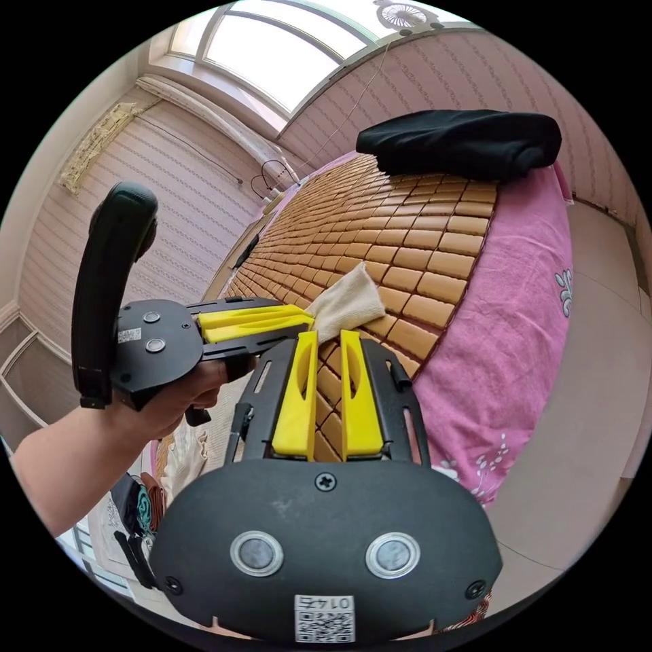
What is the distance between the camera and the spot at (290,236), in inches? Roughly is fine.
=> 17 inches
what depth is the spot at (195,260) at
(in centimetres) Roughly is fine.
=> 138 centimetres
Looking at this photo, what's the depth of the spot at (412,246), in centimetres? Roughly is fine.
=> 17 centimetres
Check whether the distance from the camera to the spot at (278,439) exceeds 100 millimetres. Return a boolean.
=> false
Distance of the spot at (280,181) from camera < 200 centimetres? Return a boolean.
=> true
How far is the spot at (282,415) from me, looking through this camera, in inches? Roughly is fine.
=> 3 inches
